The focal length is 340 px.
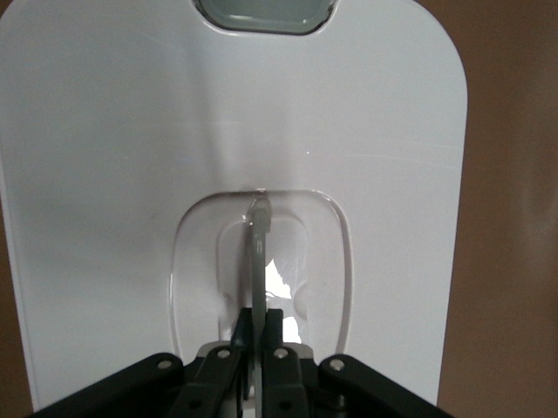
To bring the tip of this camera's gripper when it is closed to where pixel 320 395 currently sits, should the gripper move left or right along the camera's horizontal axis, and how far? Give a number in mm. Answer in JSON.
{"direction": "right", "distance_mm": 23}

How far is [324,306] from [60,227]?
0.140 m

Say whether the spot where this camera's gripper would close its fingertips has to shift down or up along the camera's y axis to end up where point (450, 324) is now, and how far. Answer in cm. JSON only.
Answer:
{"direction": "down", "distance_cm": 7.9}

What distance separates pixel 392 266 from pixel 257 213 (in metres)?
0.086

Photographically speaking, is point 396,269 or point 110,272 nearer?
point 110,272

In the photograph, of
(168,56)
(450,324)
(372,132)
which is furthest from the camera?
(450,324)

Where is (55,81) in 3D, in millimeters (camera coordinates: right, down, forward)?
(-97, -56, 144)

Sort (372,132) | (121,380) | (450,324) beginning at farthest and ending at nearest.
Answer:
(450,324), (372,132), (121,380)

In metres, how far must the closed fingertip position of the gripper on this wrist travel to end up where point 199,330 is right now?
0.037

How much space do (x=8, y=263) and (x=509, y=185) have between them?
481mm

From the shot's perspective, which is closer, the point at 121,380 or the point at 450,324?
the point at 121,380

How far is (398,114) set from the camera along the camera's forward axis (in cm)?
17.9

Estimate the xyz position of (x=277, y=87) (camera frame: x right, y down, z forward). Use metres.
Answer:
(-0.002, -0.060, 0.163)

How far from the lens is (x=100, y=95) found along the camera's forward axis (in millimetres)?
148

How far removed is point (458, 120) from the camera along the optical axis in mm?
184

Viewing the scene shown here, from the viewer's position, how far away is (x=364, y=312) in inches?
7.74

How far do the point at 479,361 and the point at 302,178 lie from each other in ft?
1.406

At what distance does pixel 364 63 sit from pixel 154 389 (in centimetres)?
16.6

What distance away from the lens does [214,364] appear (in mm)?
112

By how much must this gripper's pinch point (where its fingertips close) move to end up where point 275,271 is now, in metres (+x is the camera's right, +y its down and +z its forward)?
(0.007, -0.031, 0.018)

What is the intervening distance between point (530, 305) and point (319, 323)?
0.407 meters

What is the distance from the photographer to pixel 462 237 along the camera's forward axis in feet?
1.324

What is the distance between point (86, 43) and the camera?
0.143 meters

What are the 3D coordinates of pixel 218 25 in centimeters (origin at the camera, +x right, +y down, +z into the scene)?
(-2.9, -8.4, 15.1)

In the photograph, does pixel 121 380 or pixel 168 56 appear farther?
pixel 168 56

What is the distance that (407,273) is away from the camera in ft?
0.649

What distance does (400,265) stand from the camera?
0.196m
